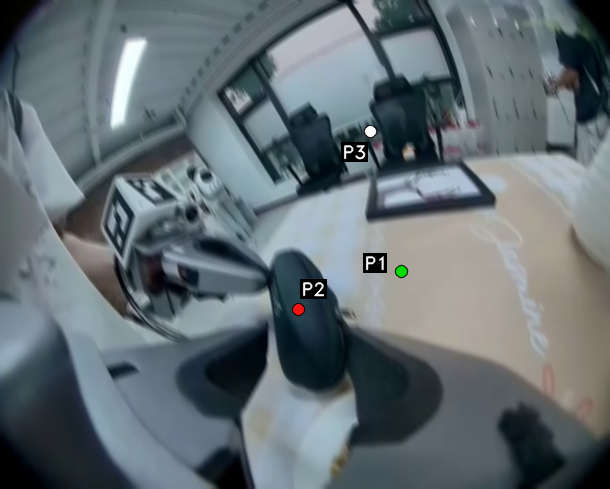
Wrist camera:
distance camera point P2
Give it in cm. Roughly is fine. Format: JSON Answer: {"result_cm": 10}
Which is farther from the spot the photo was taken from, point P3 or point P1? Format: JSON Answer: {"result": "point P3"}
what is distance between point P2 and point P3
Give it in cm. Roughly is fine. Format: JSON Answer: {"result_cm": 283}
